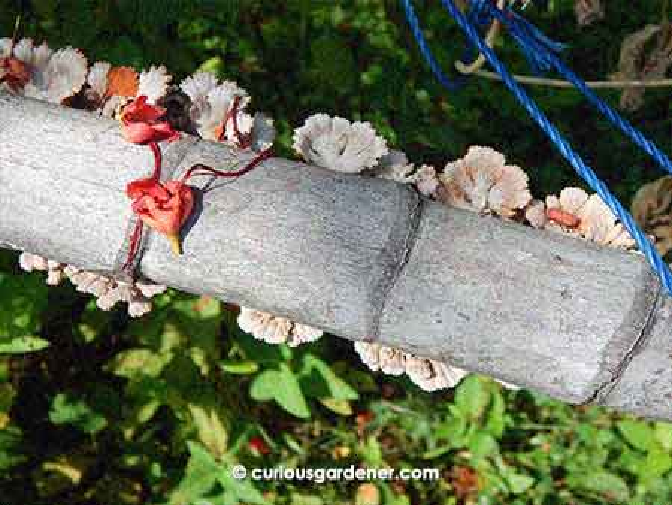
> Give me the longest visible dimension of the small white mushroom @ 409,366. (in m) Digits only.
0.035
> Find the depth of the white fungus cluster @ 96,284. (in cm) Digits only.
43.2
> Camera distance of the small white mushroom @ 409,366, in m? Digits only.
0.408
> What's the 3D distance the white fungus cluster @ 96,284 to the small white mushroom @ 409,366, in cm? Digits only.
11.3
